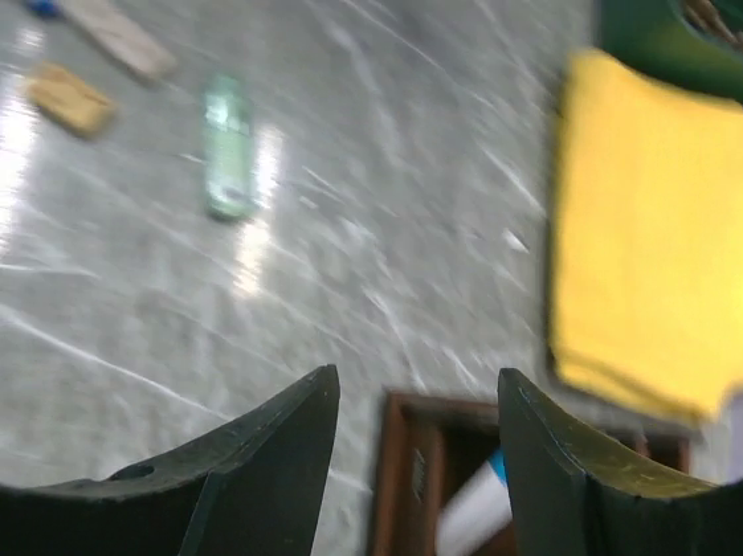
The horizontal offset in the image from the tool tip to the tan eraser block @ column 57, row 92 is 18.7 cm left.
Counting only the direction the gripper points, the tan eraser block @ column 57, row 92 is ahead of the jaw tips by 17.1 cm.
